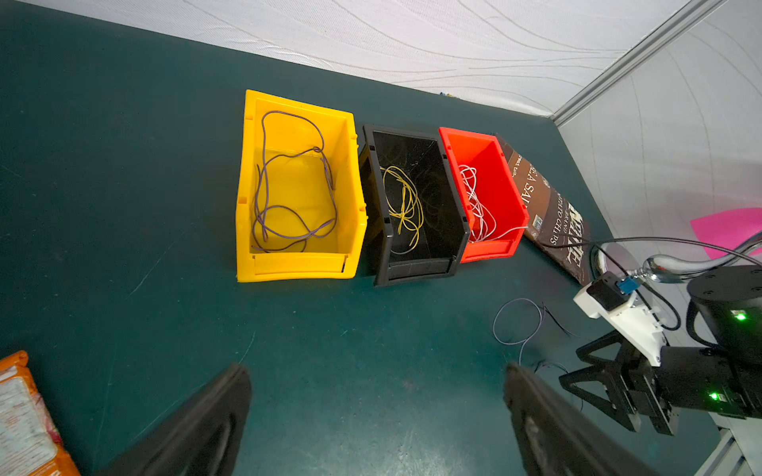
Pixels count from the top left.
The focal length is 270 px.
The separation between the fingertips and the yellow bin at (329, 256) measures 19.4 centimeters.
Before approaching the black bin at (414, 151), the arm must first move 5.5 centimeters right and 0.9 centimeters up.
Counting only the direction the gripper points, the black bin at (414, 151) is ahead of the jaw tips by 33.0 centimeters.
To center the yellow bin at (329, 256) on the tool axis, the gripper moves 4.9 centimeters left and 6.3 centimeters down.
